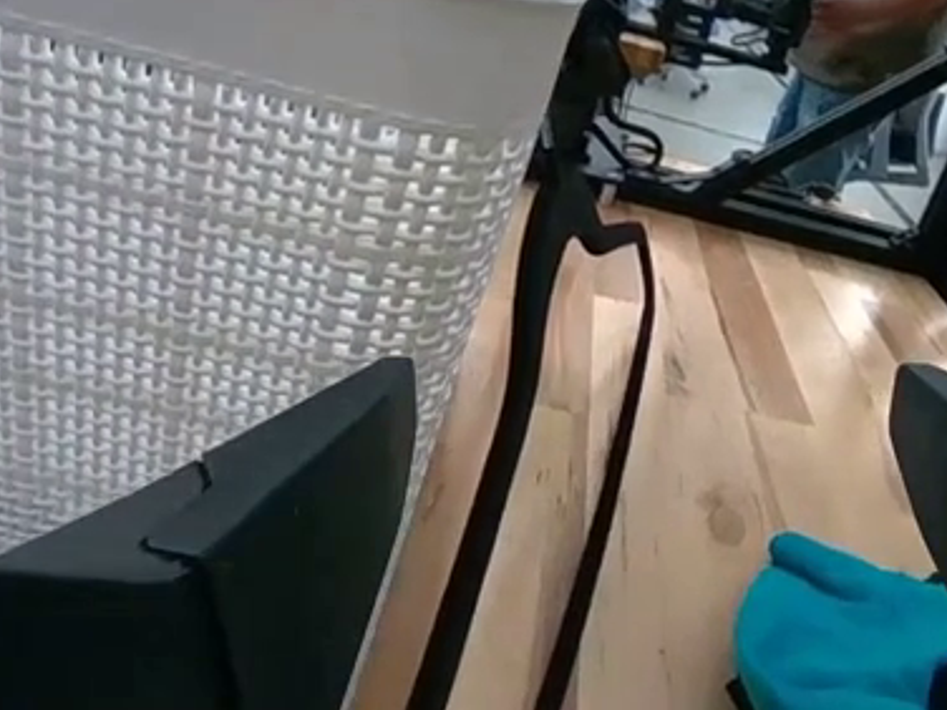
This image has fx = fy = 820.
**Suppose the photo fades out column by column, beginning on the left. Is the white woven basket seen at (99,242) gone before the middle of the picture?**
Yes

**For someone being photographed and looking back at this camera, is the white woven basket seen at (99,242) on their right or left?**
Right

